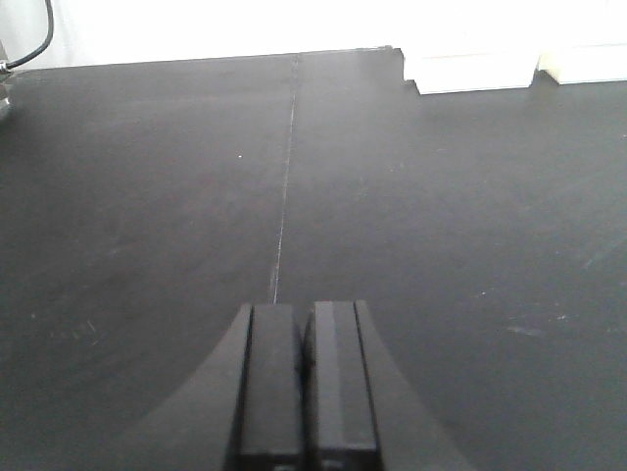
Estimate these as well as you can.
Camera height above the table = 234 mm
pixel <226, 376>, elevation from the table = 162 mm
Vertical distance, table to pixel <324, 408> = 162 mm
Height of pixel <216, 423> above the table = 168 mm
